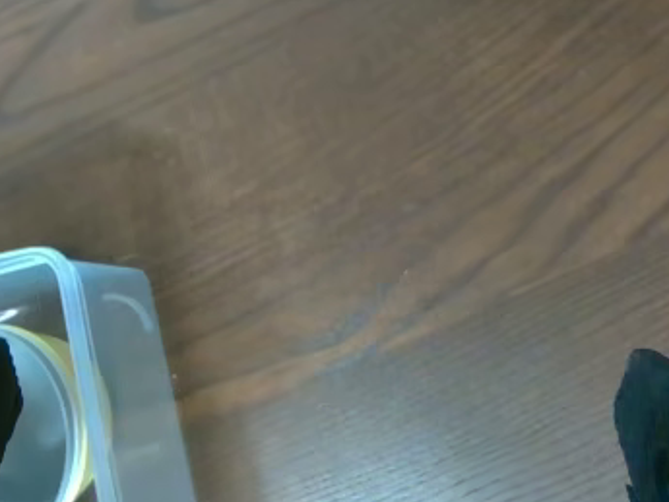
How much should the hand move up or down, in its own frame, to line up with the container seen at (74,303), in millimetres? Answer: down 107 mm
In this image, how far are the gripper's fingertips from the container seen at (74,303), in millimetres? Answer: 223 mm
